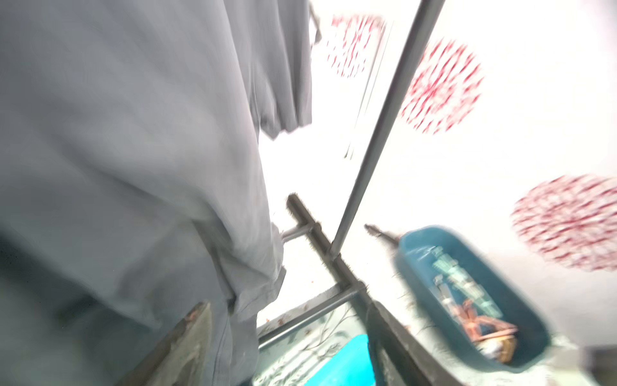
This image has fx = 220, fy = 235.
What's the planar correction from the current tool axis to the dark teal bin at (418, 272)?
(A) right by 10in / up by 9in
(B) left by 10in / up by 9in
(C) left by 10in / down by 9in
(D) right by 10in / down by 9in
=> D
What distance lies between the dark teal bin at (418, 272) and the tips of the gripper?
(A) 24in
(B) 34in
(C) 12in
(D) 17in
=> D
